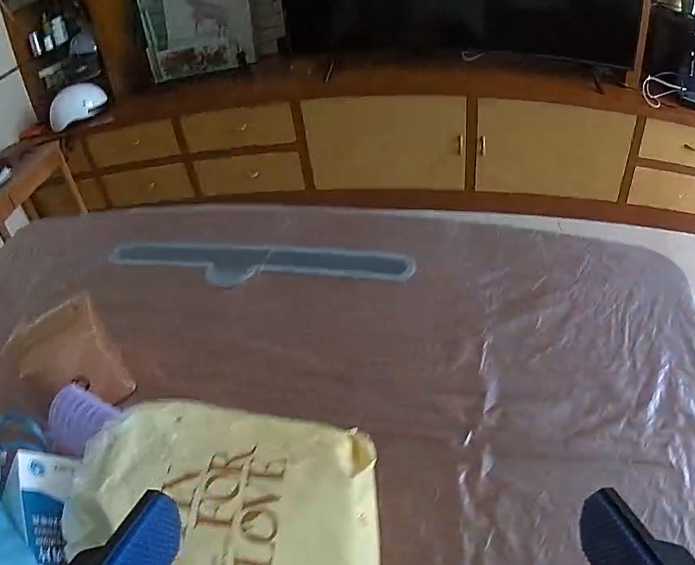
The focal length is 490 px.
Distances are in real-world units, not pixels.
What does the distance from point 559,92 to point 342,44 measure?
74.7 centimetres

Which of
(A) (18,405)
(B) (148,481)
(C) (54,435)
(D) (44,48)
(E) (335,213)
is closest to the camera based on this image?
(B) (148,481)

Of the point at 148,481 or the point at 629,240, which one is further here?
the point at 629,240

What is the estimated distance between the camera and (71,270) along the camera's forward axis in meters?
0.394

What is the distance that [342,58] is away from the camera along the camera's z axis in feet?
5.491

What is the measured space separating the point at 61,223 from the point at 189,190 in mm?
1428

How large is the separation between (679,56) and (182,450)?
1.885 m

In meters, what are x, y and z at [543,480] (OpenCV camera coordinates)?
(0.095, 0.094, 0.208)

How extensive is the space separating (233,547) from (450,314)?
0.195 metres

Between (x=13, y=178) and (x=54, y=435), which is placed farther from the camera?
(x=13, y=178)

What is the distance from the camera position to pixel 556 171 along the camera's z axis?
153.9cm

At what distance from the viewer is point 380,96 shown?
4.868ft

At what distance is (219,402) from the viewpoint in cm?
26.6

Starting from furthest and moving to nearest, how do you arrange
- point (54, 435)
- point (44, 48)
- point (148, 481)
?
point (44, 48) → point (54, 435) → point (148, 481)

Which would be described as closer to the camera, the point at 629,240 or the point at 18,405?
the point at 18,405

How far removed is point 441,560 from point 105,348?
0.699 feet

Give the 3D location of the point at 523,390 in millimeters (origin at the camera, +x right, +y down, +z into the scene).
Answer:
(96, 57, 249)

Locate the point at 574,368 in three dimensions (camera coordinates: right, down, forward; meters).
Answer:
(0.130, 0.046, 0.255)

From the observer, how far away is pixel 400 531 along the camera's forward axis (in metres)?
0.199

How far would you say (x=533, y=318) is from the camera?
0.289 meters

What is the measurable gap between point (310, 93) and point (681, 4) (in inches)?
57.10

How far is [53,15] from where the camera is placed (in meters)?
1.705

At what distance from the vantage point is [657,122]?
1.325 meters
